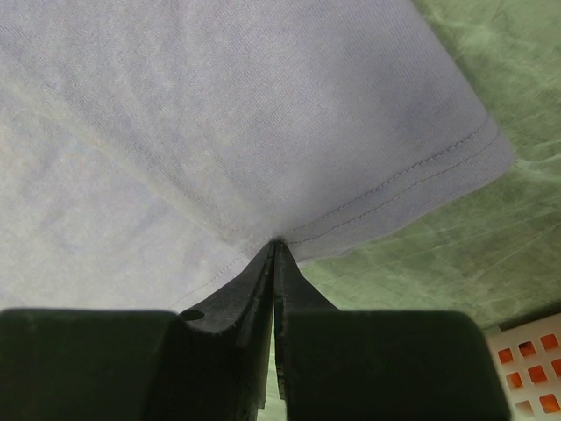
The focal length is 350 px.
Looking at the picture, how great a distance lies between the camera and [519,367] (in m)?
0.164

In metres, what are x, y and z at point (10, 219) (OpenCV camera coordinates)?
(-0.126, 0.005, 0.155)

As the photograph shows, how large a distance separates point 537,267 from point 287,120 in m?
0.138

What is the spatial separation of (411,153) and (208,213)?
0.274 feet

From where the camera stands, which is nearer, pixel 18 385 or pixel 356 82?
pixel 18 385

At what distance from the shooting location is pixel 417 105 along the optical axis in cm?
11.0

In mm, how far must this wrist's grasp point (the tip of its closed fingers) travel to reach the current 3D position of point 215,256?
34

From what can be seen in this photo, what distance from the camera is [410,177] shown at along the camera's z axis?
0.127 metres

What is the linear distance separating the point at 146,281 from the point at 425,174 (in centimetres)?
14.5

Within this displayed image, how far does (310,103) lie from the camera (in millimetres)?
112

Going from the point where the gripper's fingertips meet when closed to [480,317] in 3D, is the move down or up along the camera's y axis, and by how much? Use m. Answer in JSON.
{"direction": "down", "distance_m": 0.042}

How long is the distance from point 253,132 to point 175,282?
10.1 centimetres

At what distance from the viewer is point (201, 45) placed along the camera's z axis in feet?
0.336

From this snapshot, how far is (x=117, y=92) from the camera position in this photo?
0.113 m

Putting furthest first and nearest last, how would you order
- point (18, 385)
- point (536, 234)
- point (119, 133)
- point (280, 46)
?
point (536, 234) > point (119, 133) > point (280, 46) > point (18, 385)

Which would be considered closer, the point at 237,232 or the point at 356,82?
the point at 356,82

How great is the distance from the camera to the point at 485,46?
9.9 centimetres

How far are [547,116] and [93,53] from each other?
146mm

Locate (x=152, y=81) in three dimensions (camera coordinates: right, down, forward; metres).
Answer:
(-0.044, -0.041, 0.110)

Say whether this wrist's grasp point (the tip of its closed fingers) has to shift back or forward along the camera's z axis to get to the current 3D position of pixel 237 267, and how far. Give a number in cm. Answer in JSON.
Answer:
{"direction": "forward", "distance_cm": 2.0}

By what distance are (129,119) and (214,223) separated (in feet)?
0.173

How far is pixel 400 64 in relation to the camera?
10.2 cm

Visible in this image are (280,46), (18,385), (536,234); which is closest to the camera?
(18,385)

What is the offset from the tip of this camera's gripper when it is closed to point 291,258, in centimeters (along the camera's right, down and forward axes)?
(0.7, 0.0, -2.3)

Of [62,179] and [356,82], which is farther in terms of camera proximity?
[62,179]

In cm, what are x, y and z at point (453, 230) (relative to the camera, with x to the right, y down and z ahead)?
(7.1, 0.9, 14.7)

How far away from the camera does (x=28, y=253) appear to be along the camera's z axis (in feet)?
0.560
